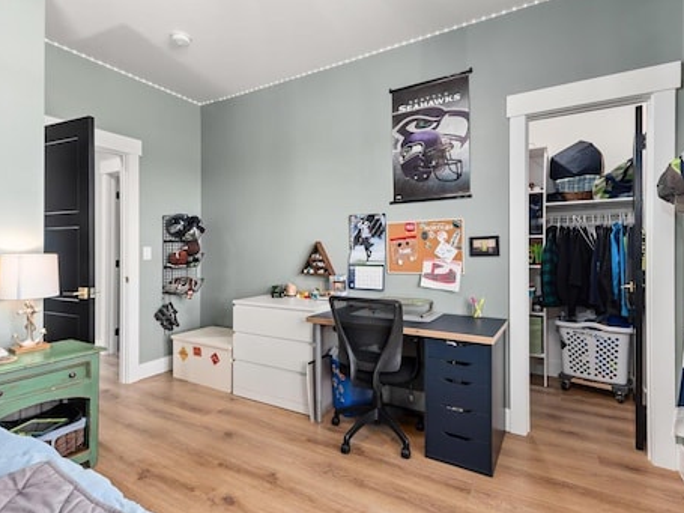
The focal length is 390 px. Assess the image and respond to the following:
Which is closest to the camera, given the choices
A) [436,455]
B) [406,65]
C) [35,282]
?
[35,282]

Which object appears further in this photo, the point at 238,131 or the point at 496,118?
the point at 238,131

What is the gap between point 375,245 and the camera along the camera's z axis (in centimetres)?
305

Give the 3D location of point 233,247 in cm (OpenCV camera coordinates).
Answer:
(-109, -10, 384)

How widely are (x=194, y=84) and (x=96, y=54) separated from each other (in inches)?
31.8

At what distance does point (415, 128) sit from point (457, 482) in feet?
7.40

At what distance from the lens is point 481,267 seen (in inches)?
104

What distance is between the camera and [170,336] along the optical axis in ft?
12.3

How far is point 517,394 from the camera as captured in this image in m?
2.57

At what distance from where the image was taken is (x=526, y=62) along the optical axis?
2.46 metres

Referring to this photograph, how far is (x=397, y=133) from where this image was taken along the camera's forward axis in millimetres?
2925

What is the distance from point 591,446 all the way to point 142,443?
275cm

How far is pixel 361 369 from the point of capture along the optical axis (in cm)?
241

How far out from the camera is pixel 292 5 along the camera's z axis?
2.40 m

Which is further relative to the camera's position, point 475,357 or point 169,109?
point 169,109

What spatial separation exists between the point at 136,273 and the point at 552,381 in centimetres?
390

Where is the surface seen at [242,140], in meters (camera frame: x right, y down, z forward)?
(-0.98, -1.15, 3.73)

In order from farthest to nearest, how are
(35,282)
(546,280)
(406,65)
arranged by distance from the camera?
(546,280) → (406,65) → (35,282)

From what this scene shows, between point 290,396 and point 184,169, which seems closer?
point 290,396

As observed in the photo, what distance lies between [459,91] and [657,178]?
4.22ft

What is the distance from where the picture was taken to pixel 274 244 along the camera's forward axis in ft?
11.7

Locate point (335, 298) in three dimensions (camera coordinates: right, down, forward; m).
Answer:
(-0.04, 0.25, 2.38)

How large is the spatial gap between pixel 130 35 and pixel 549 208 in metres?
3.79
